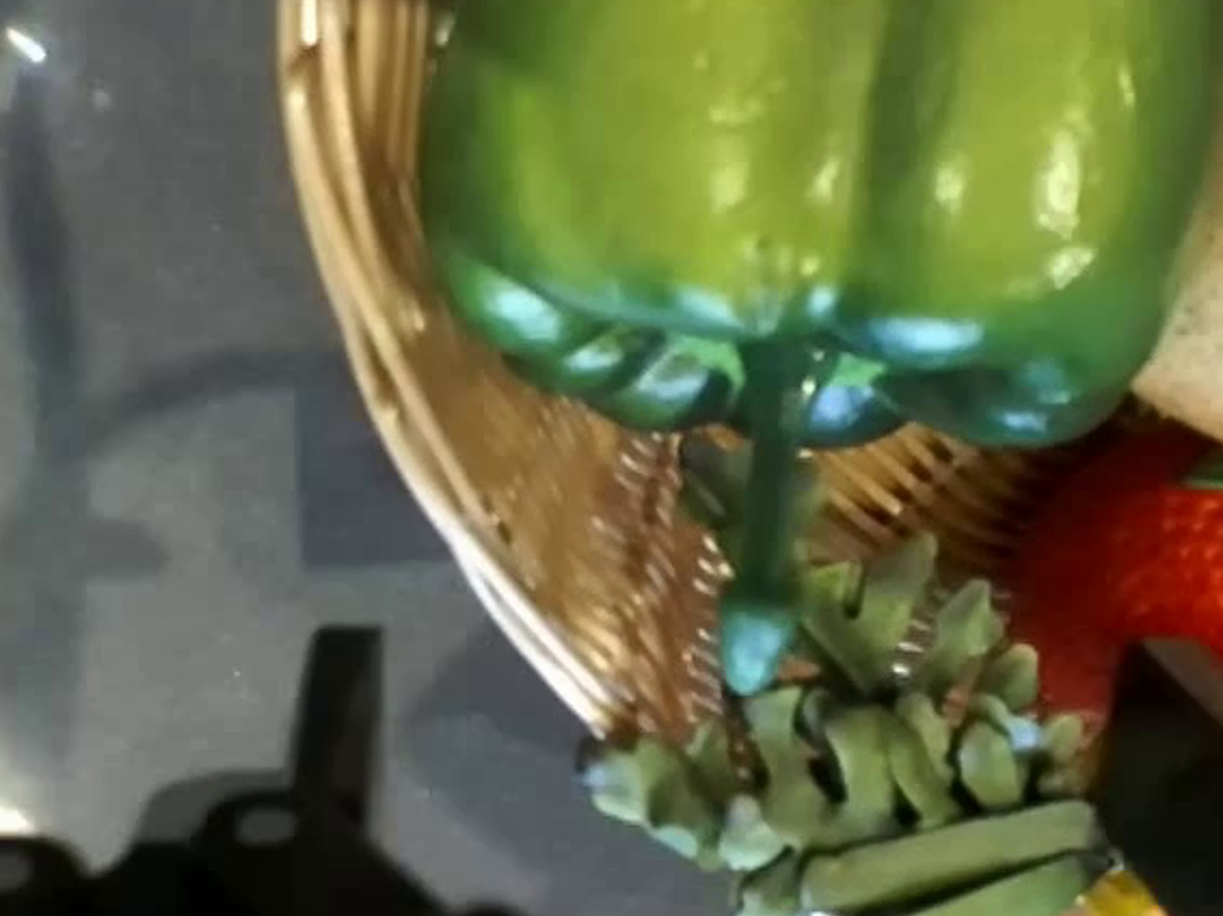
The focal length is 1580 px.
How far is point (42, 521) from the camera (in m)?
0.230
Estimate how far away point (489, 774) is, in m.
0.264
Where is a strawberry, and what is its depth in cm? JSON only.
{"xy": [1191, 545], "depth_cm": 21.8}
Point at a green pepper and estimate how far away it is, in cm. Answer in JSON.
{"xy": [837, 81], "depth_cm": 14.0}
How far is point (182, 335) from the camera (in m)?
0.223
